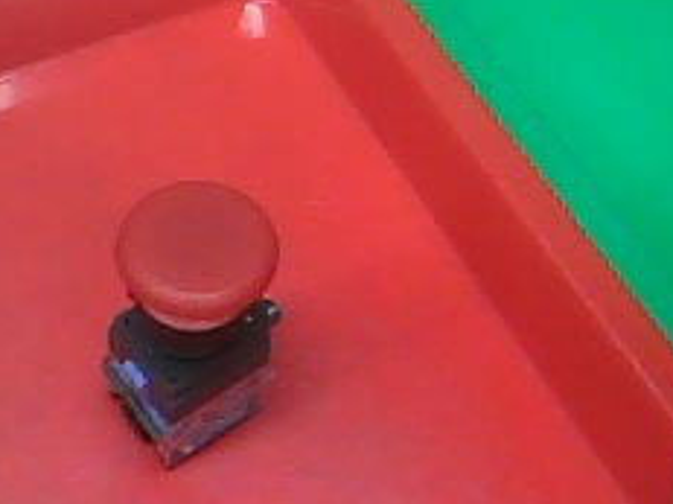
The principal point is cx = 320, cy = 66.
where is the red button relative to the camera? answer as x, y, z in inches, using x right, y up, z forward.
(-1.1, -1.7, 13.1)
